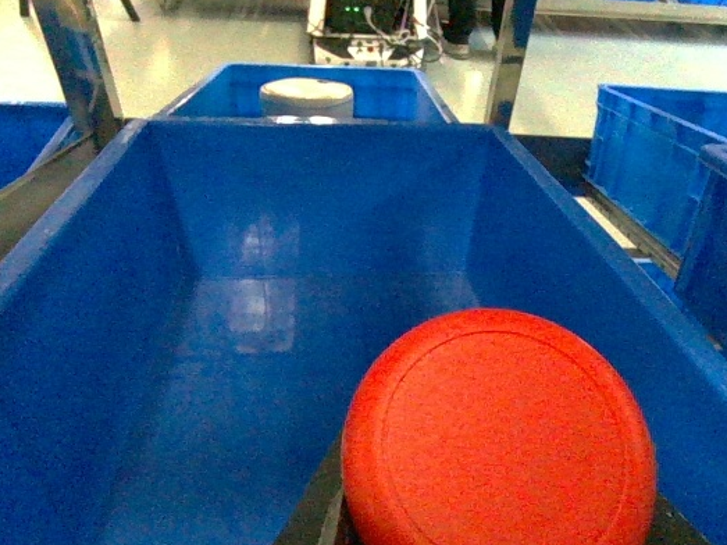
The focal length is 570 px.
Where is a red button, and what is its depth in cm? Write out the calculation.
Location: (499, 459)
Opposite edges: (341, 462), (655, 462)
Span in the image = 655 - 341 = 314 px
Real span ≈ 3.7 cm
Depth = focal length * real span / span in the image = 570 * 3.7 / 314 = 6.7 cm
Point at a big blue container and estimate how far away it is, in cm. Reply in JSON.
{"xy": [39, 275], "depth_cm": 30.0}
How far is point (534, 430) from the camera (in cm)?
6.5
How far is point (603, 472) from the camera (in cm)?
6.3
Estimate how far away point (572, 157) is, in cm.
102.0
